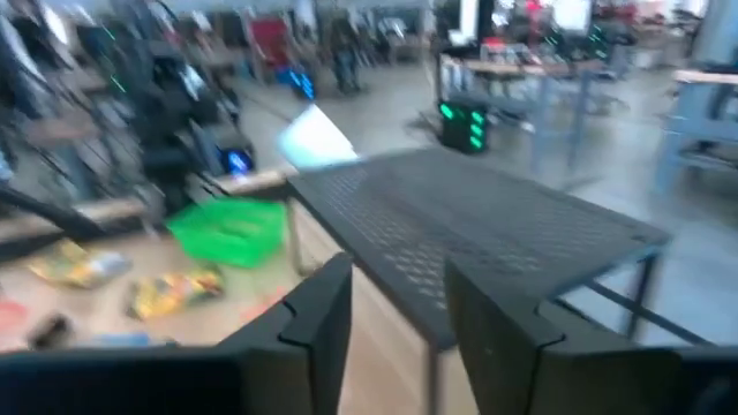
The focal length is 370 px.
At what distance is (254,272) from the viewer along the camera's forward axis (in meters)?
0.539

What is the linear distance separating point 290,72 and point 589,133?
11.118 ft

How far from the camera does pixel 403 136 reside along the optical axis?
3808mm

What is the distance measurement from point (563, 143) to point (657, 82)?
7.766 feet

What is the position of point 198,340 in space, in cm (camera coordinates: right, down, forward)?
(-19.0, 15.2, 42.0)

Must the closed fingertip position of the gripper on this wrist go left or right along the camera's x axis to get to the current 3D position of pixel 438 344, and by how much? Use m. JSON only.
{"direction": "right", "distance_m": 0.029}

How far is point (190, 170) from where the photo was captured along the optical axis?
2.156ft

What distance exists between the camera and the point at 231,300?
484 millimetres

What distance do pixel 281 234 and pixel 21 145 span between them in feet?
5.596

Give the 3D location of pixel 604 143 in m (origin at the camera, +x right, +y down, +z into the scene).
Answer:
(2.333, -0.615, 3.668)

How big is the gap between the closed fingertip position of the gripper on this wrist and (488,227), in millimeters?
224

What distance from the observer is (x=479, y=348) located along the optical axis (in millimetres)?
83

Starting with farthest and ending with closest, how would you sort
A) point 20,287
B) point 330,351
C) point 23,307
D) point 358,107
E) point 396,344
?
1. point 358,107
2. point 20,287
3. point 23,307
4. point 396,344
5. point 330,351

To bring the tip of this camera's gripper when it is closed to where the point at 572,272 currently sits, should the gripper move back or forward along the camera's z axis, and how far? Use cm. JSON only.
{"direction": "forward", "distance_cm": 14.4}

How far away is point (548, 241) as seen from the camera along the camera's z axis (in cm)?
29.1

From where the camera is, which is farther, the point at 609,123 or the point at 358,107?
the point at 358,107

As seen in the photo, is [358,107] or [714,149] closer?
[714,149]

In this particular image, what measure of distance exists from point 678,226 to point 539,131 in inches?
54.78

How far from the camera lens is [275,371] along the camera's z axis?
41 mm

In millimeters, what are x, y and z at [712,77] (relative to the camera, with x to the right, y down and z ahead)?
(2052, -763, 2221)

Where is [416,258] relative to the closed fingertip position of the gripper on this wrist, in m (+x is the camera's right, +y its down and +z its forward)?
(0.026, 0.021, 0.169)

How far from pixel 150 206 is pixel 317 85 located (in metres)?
4.169

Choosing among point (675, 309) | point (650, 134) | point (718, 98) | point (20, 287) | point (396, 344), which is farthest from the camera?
point (650, 134)

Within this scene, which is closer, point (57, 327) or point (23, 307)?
point (57, 327)

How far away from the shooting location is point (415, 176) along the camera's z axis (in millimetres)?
429

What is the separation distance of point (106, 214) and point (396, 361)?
0.629 meters

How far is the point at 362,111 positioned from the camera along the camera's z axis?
4.820 meters
